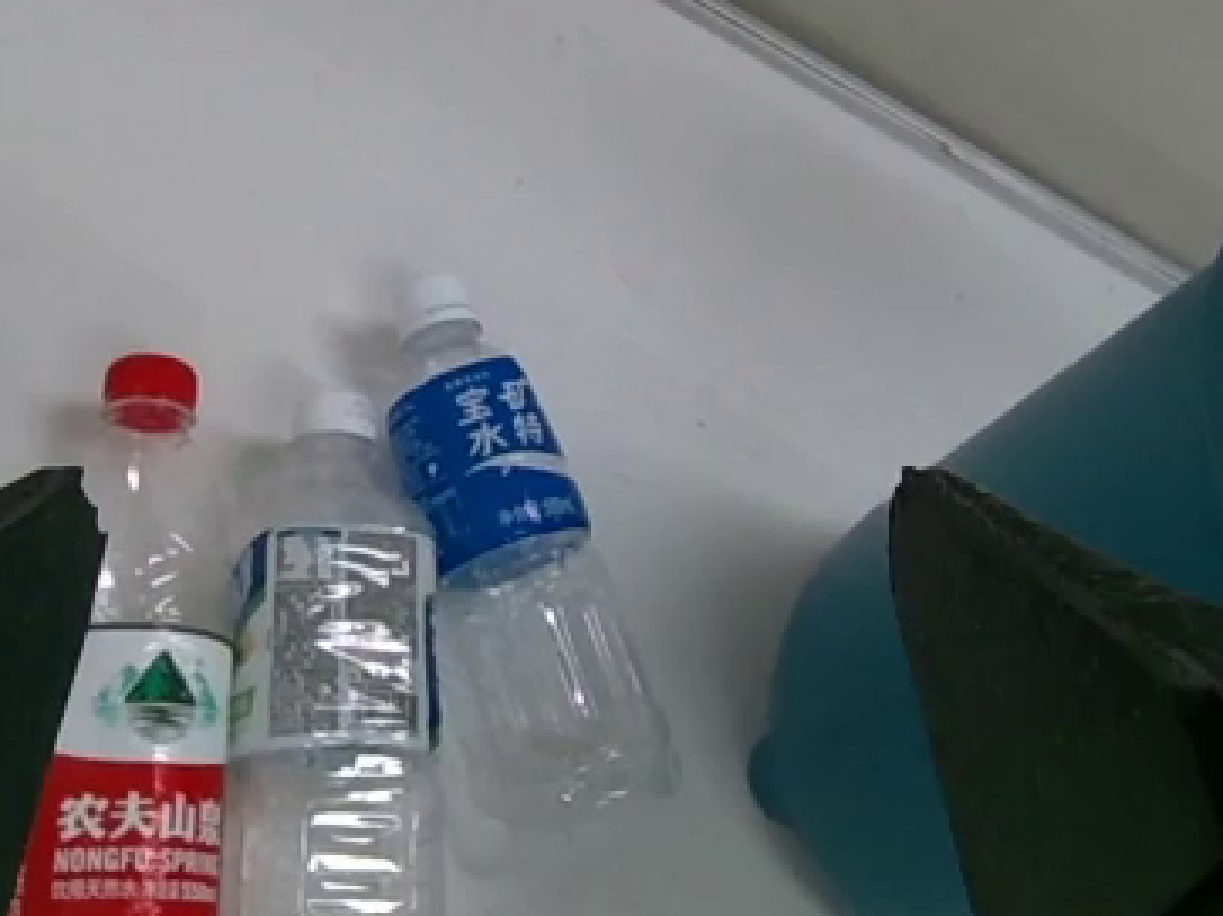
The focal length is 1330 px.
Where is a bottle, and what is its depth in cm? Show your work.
Pixel: (555, 738)
Opposite edges: (409, 305), (580, 818)
Size in pixels = sqrt((580 - 409)^2 + (818 - 305)^2) = 541 px
Physical size: about 19.7 cm
Distance from the camera = focal length * physical size / size in pixels = 1330 * 19.7 / 541 = 48.4 cm
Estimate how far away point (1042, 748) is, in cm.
10.5
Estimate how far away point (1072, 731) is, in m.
0.099
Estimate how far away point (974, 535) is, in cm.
12.2
